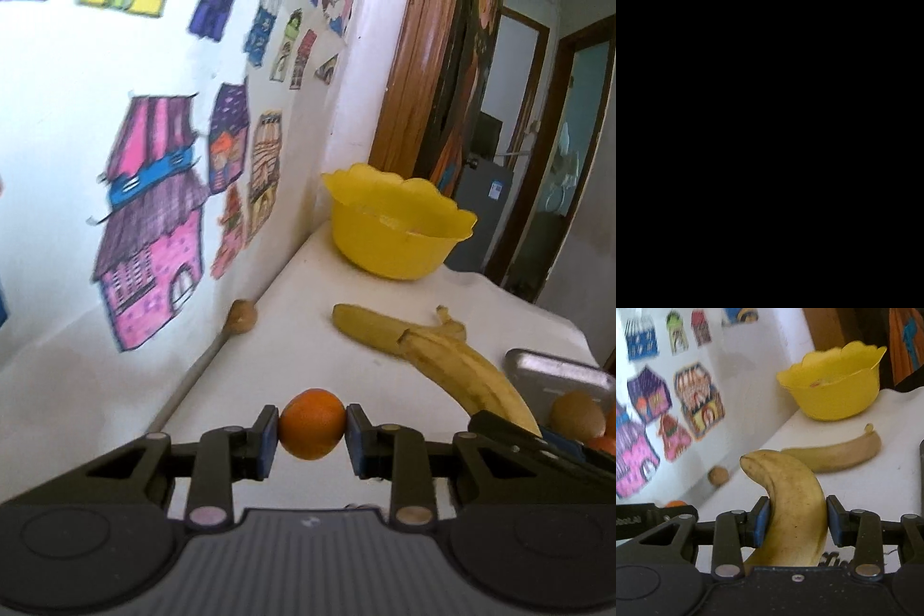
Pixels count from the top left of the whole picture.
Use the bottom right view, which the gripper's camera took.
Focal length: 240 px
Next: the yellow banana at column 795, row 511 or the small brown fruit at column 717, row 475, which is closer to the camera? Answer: Of the yellow banana at column 795, row 511 and the small brown fruit at column 717, row 475, the lower depth value goes to the yellow banana.
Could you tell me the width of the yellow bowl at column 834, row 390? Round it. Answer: For the yellow bowl at column 834, row 390, the width is 16 centimeters.
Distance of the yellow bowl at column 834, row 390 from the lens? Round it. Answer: From the viewpoint of this photo, the yellow bowl at column 834, row 390 is 38 centimeters away.
